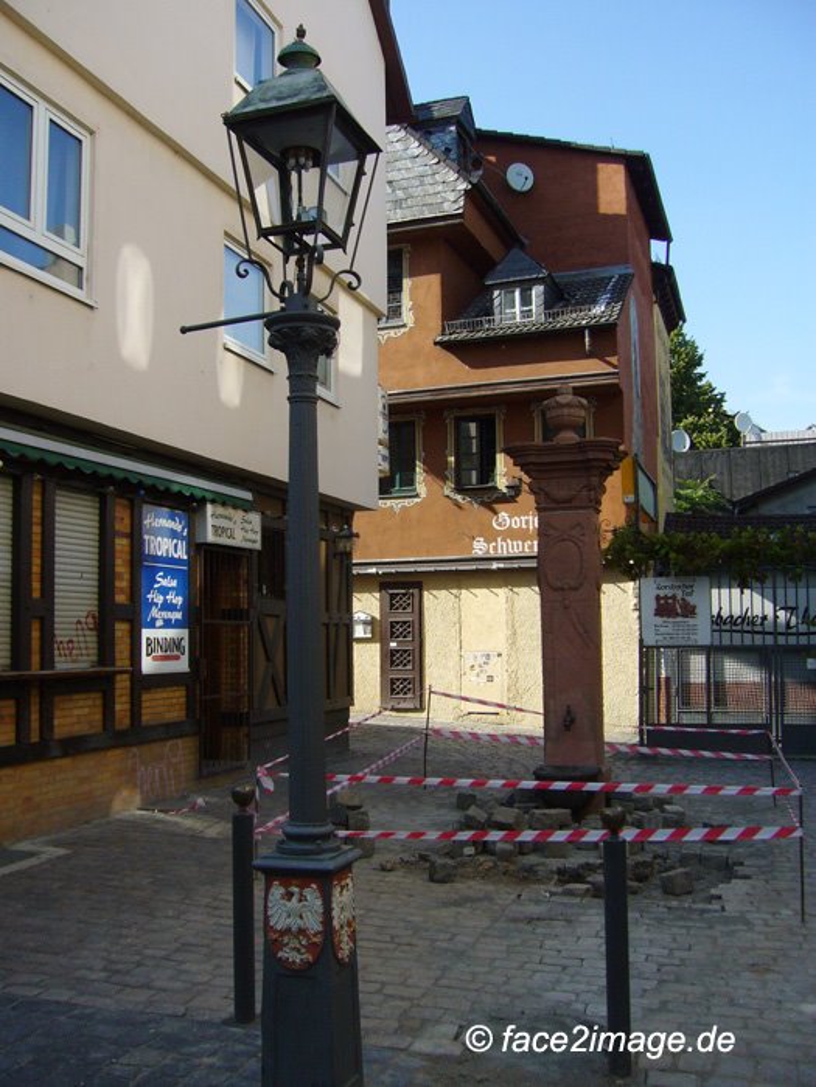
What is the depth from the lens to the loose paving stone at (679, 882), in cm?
801.6
